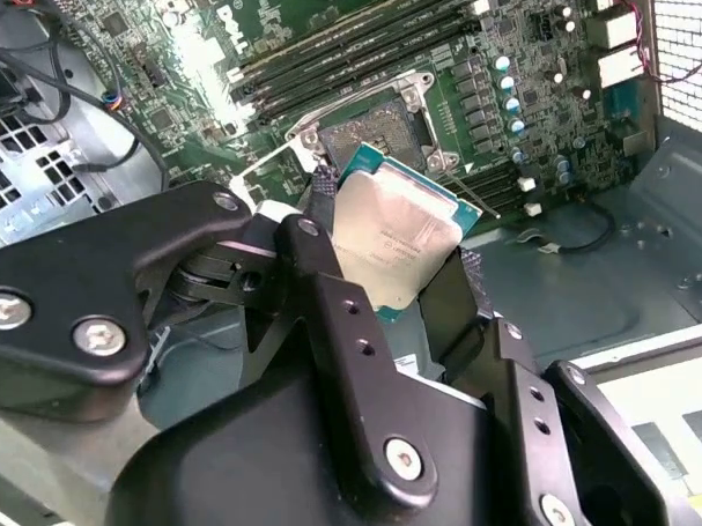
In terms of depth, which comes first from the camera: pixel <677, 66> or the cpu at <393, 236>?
the cpu at <393, 236>
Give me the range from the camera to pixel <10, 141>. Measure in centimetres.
28.9 cm
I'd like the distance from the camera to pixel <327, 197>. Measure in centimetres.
13.4 cm
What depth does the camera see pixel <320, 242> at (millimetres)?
109 mm
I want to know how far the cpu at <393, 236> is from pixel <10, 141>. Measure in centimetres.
28.1 cm
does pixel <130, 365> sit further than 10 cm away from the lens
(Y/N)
N
